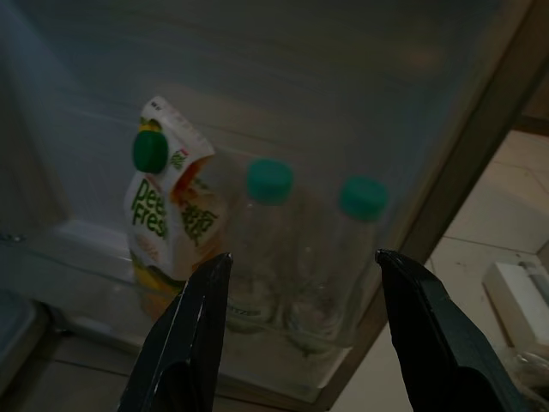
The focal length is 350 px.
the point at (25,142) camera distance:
344 millimetres
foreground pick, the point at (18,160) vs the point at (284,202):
The point at (284,202)
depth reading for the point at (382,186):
208 millimetres
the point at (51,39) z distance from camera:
275 millimetres
